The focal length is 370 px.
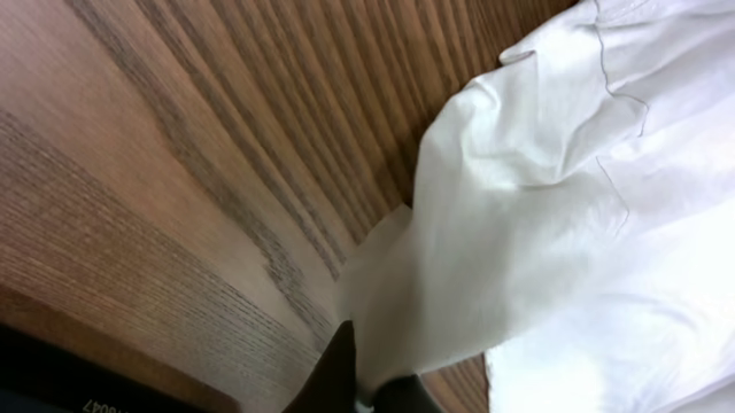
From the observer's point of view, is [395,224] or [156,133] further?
[395,224]

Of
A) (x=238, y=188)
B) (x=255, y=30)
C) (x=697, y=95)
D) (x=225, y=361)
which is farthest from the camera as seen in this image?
(x=225, y=361)

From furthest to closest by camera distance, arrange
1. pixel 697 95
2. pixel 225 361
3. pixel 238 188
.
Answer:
pixel 225 361
pixel 697 95
pixel 238 188

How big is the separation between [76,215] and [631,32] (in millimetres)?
237

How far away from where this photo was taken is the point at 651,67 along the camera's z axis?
0.166 metres

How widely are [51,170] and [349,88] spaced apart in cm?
11.0

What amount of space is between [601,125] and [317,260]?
0.490 feet

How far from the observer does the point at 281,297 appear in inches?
7.65

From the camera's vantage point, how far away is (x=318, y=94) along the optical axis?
0.140 meters

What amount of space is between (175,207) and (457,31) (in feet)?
0.428

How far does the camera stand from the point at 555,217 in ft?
0.650

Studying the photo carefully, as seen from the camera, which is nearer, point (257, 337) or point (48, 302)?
point (48, 302)

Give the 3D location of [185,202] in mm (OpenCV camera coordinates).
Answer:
(-74, -2, 150)

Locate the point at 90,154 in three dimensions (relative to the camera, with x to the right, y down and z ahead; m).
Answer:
(-0.098, -0.019, 0.130)

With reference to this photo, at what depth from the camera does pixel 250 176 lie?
151mm

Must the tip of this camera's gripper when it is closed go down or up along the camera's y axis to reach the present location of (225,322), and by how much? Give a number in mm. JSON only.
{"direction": "down", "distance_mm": 27}

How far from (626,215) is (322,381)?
0.215 metres

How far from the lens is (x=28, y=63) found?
11.1 centimetres

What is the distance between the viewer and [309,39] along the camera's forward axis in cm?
12.8

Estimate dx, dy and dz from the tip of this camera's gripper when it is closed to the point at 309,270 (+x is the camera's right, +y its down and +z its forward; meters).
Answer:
(-0.029, -0.002, 0.093)

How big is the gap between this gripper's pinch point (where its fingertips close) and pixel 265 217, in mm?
87

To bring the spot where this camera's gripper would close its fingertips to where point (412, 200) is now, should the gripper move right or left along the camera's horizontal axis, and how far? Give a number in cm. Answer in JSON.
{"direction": "right", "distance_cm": 2.2}

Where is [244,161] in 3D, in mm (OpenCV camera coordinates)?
(-49, -18, 147)

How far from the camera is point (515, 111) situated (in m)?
0.162

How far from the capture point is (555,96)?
164mm

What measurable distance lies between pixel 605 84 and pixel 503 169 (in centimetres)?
5.8

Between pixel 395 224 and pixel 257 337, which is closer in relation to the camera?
pixel 395 224
